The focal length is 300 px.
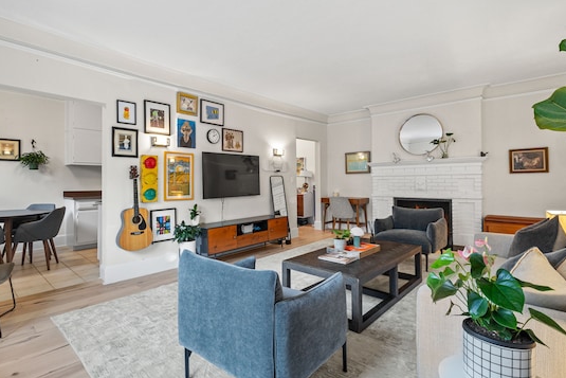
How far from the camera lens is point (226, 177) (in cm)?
476

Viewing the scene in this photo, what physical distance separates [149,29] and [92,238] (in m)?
3.72

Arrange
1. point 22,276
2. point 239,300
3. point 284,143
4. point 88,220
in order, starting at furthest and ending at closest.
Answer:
1. point 284,143
2. point 88,220
3. point 22,276
4. point 239,300

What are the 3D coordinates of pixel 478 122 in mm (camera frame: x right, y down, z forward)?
(3203, -1102, 5134)

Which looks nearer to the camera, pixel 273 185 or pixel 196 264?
pixel 196 264

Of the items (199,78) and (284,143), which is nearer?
(199,78)

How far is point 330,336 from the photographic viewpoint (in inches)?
64.9

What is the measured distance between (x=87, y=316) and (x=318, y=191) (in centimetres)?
527

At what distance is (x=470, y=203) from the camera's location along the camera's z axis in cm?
521

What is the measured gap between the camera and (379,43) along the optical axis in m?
3.40

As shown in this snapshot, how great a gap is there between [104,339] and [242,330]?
1466 millimetres

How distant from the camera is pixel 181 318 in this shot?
171 cm

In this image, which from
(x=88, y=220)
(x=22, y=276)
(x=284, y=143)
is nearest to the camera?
(x=22, y=276)

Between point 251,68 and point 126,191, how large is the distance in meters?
2.25

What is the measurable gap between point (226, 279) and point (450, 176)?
506 cm

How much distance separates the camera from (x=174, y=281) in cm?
353

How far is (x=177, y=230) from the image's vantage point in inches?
155

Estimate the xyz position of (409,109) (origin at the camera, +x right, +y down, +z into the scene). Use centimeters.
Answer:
(236, -149, 577)

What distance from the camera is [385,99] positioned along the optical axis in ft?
18.8

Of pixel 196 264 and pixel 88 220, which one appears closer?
pixel 196 264

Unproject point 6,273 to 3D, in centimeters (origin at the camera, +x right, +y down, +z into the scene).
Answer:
(-218, 66, 229)

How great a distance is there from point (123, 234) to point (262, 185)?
102 inches

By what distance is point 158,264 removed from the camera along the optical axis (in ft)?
12.8
